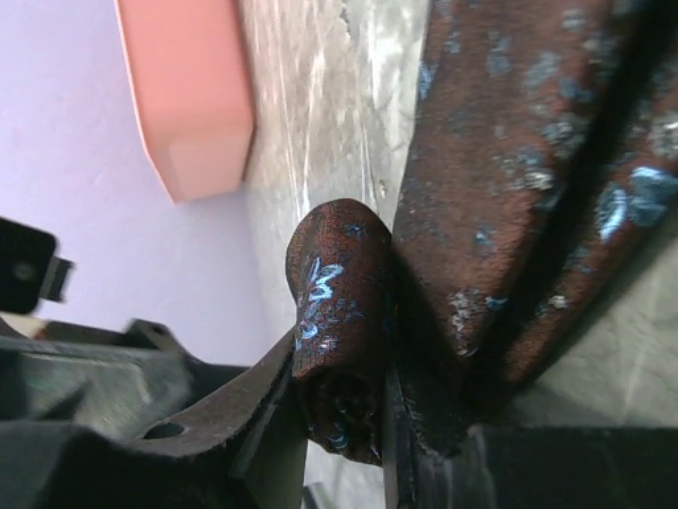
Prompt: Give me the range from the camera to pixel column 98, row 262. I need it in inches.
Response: Maybe 26.1in.

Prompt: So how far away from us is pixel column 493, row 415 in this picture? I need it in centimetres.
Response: It's 10.2cm away.

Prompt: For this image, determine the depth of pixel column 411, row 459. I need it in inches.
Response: Somewhere near 2.3in.

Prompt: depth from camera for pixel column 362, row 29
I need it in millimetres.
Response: Around 151mm.

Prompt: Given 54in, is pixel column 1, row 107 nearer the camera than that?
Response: Yes

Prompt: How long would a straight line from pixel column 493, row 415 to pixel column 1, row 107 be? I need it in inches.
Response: The distance is about 28.1in.

